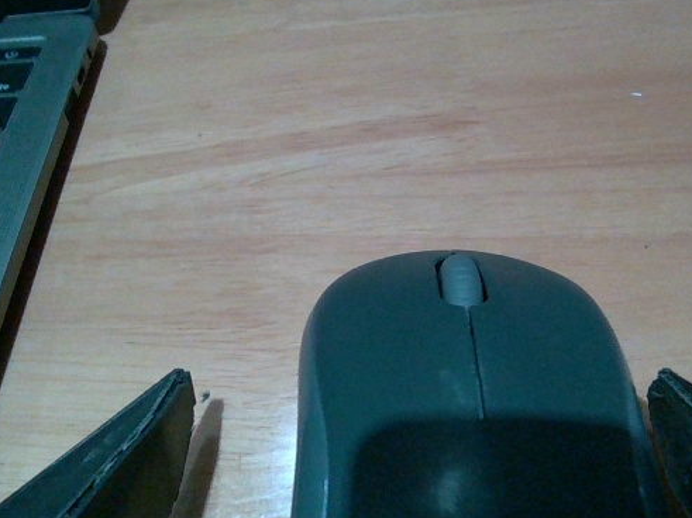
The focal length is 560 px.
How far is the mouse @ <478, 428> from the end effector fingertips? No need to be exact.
Looks like 2 centimetres.
